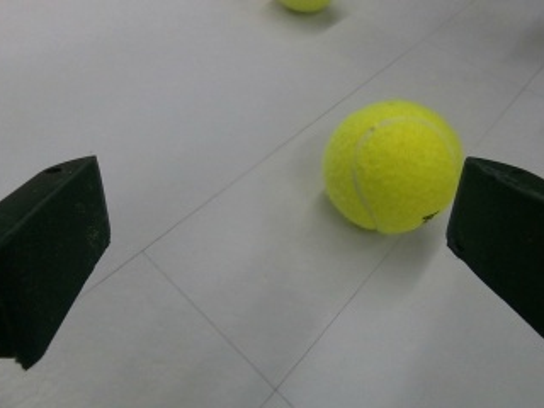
**Question:** For a two-finger grasp, how wide is the tennis ball at 393,150?
1. 4.3 cm
2. 6.3 cm
**Answer:** 2.

**Question:** Tell me how far into the scene the tennis ball at 393,150 sits, measured from the camera.
1. 15.8 cm
2. 3.5 cm
3. 7.4 cm
4. 1.6 cm
**Answer:** 1.

